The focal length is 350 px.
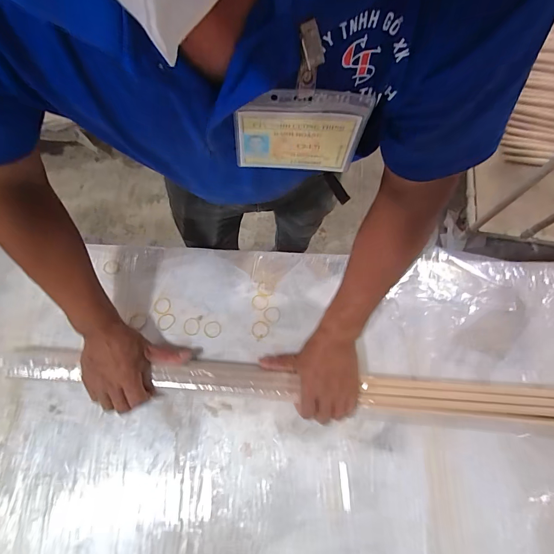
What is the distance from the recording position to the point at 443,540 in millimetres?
495

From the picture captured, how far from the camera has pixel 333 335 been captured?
50.9 centimetres

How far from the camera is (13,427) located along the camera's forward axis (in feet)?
1.76

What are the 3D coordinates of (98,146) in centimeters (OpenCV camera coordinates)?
(-78.4, -57.5, 152.0)

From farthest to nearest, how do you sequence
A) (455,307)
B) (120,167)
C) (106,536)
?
(120,167) > (455,307) > (106,536)

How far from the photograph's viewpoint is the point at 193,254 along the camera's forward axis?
2.092ft

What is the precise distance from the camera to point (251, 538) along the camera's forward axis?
1.619ft

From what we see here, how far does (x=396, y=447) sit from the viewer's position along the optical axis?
1.769 feet

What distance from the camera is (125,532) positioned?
0.49m

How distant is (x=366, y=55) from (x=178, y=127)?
0.484ft

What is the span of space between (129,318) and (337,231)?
107.1 centimetres

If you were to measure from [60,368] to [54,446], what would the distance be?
0.12 meters

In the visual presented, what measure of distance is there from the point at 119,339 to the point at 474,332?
1.896ft

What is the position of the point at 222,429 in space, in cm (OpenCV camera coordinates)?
(-8.5, 23.9, 53.9)

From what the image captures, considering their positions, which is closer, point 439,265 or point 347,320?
point 347,320

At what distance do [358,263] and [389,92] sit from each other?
251 mm

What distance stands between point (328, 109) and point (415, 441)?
1.676ft

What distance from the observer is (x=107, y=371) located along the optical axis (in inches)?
19.92

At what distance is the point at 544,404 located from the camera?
541 millimetres

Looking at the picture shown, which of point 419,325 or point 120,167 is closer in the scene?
point 419,325

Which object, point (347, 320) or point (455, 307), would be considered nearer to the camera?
point (347, 320)

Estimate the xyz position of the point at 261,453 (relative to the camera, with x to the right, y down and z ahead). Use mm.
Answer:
(-23, 271, 529)

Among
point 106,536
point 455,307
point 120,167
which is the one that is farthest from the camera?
point 120,167
